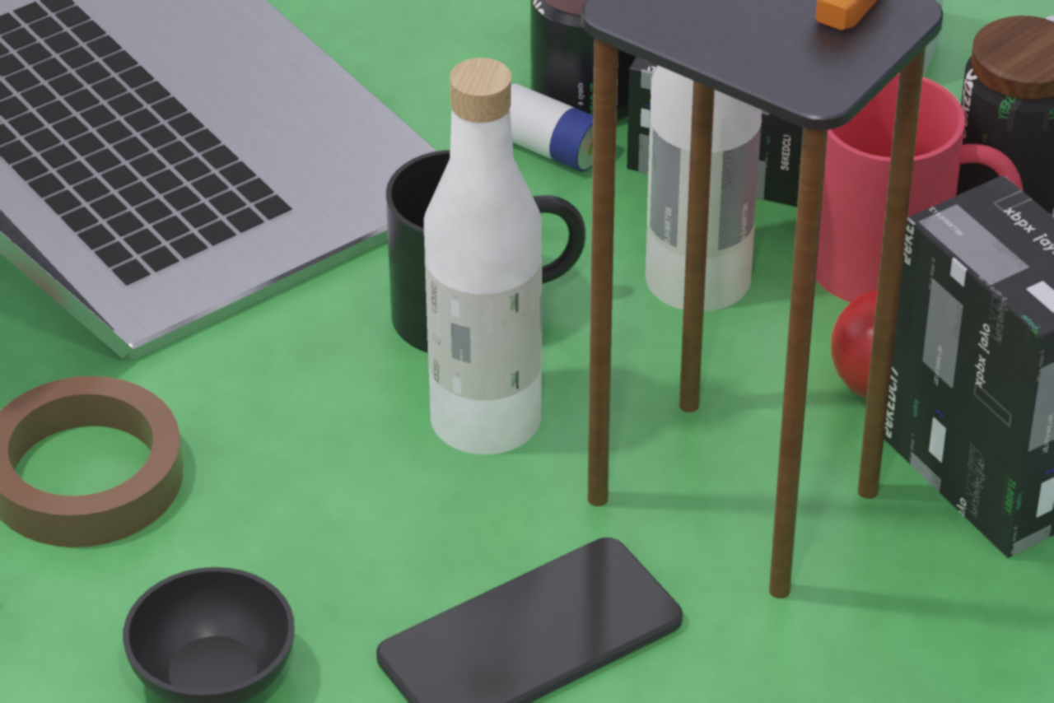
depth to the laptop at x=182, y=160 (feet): 5.9
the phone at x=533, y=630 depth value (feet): 5.1
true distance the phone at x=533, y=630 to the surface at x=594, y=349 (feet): 0.5
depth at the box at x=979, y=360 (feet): 5.0
